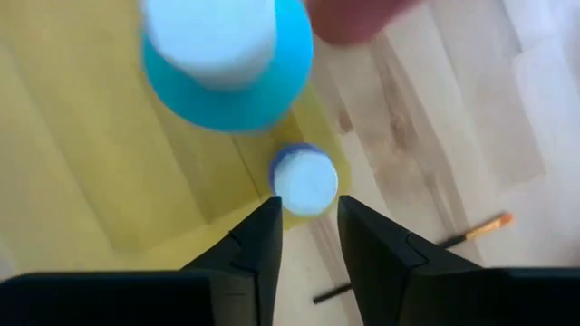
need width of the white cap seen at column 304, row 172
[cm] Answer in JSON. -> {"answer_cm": 2.7}
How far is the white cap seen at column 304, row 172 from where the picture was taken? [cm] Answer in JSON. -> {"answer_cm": 12.1}
